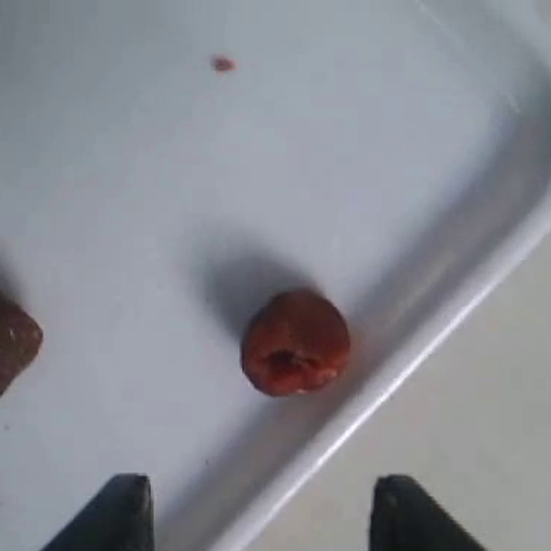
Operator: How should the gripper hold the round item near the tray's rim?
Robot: Gently, to avoid squashing it.
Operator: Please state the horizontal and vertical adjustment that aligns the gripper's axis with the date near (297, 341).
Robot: Right by 0.8 cm, up by 1.2 cm
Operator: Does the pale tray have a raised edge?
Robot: Yes, it does.
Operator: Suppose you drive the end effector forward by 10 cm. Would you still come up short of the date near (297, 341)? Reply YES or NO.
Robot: NO
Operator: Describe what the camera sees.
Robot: A whitish tray with a raised rim lies diagonally across a beige surface. On it are a round reddish-brown item, part of another brown item at the left edge, and a tiny red fragment near the top. Two dark gripper fingertips show at the bottom.
